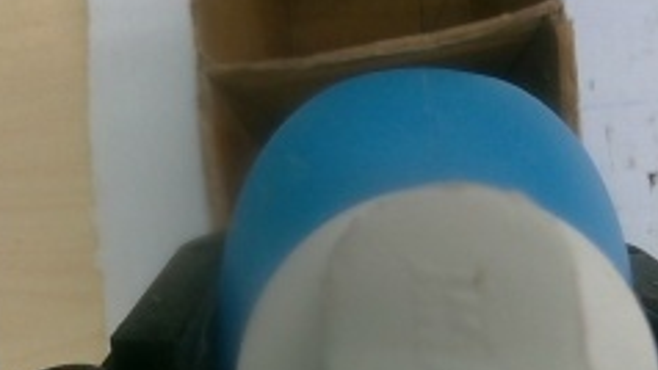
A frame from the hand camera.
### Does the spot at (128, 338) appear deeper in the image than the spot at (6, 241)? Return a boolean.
false

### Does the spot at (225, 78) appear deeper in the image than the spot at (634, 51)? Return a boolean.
false

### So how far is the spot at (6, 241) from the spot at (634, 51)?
37.9 cm

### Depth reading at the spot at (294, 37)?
33.5 cm

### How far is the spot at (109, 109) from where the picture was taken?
35.9 cm

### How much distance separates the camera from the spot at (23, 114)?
37.8 cm

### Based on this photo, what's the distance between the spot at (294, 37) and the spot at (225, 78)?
17.7 cm

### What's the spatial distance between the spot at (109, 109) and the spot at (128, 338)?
31.2 cm

